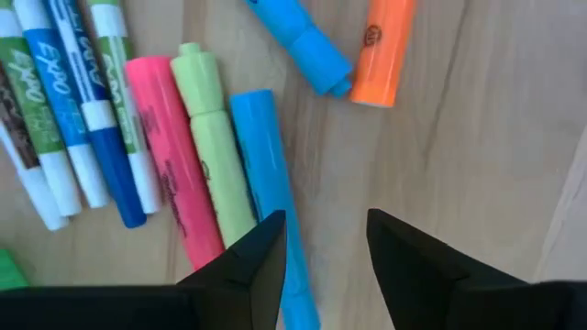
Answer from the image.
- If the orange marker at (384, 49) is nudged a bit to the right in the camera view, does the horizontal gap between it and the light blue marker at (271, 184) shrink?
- No.
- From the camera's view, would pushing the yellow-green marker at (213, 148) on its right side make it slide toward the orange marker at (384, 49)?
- No.
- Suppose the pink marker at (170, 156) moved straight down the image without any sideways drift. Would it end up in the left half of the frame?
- Yes.
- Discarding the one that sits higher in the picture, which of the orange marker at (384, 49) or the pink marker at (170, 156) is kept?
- The pink marker.
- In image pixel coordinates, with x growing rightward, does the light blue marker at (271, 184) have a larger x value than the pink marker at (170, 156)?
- Yes.
